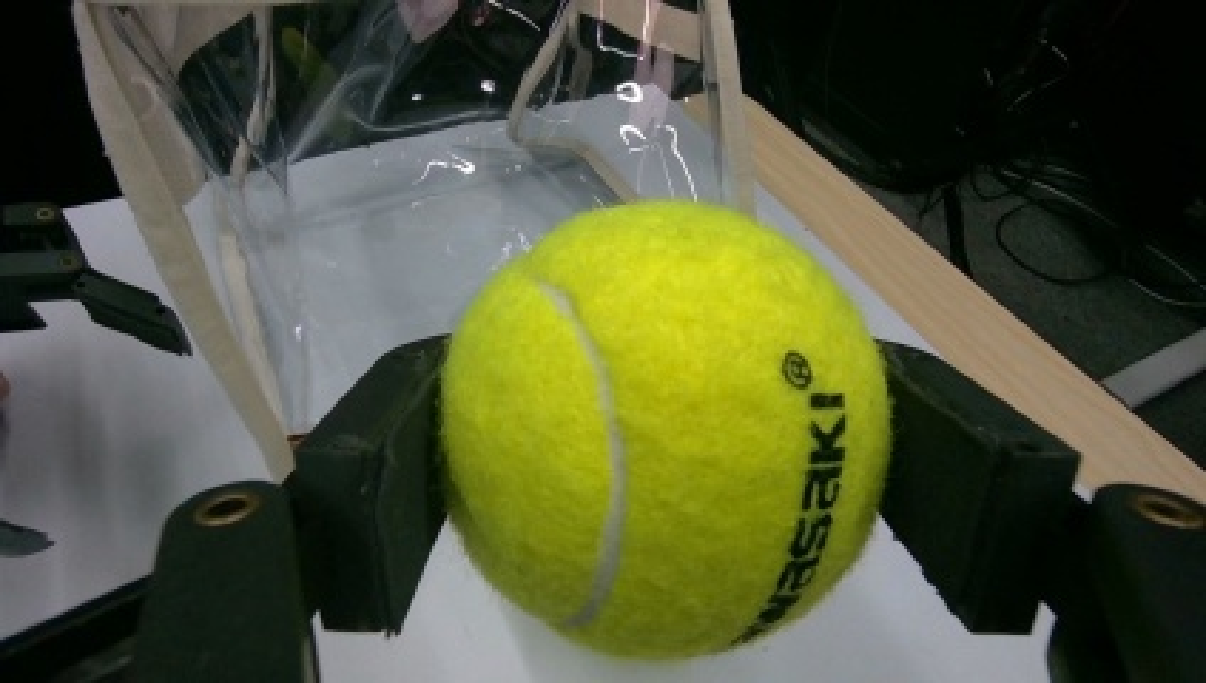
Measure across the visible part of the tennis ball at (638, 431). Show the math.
True span ≈ 5.8 cm
Endpoints: (442, 431), (888, 431)
Span in pixels = 888 - 442 = 446 px
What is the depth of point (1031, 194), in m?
1.555
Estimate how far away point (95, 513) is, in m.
0.267
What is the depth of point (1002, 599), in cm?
7.1
